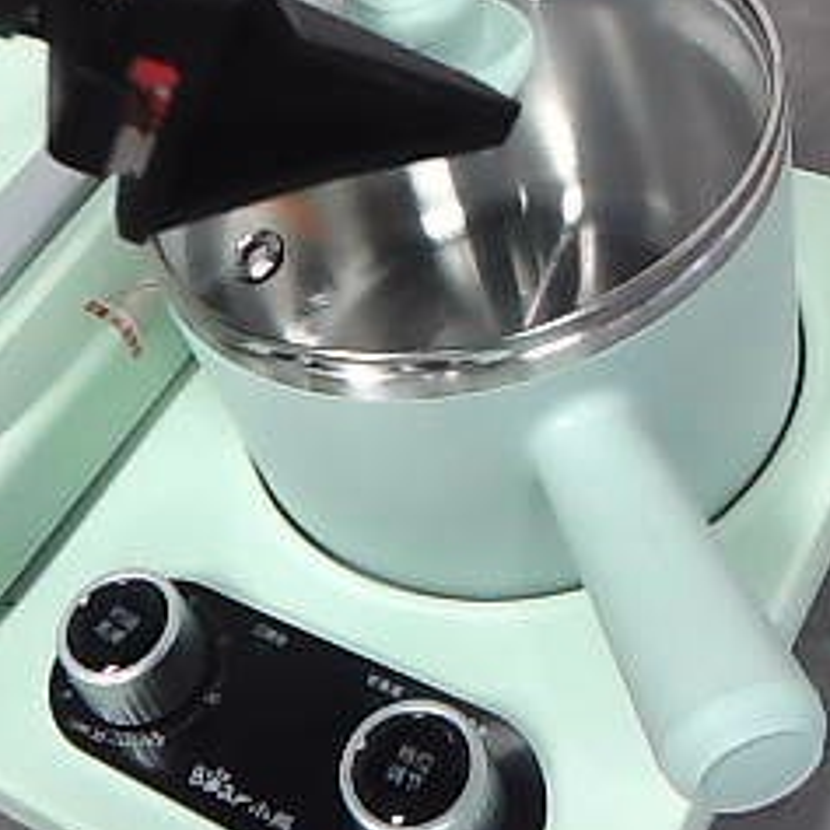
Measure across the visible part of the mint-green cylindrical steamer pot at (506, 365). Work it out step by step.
Actual size ≈ 14.1 cm
Edges: (216, 386), (800, 352)
Apparent size = sqrt((800 - 216)^2 + (386 - 352)^2) = 585 px
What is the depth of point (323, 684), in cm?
38.0
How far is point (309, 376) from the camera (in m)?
0.346
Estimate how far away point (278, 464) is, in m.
0.393
